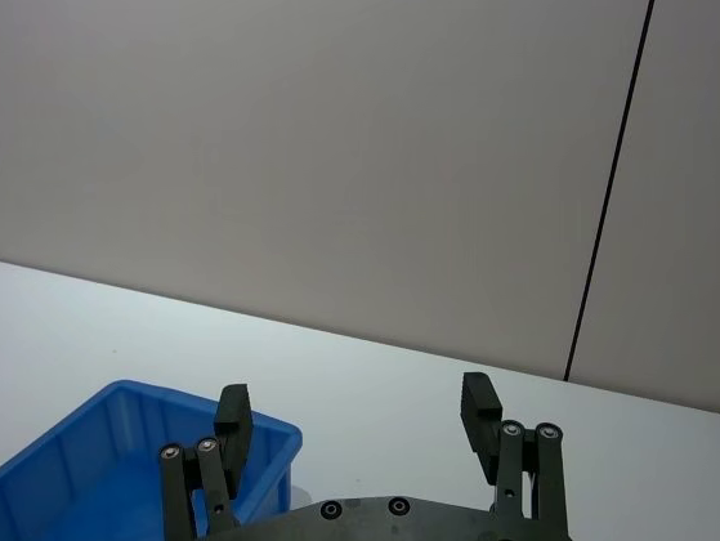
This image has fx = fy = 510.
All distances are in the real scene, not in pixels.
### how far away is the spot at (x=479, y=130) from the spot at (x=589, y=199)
12.7 cm.

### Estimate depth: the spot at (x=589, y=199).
50.5 cm.

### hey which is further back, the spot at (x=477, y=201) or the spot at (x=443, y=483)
The spot at (x=477, y=201).

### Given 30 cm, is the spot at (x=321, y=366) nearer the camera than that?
No.

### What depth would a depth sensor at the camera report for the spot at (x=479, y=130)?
51.3 cm.

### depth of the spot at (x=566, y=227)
52.3 cm.

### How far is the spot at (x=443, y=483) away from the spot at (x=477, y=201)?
28.1 cm.

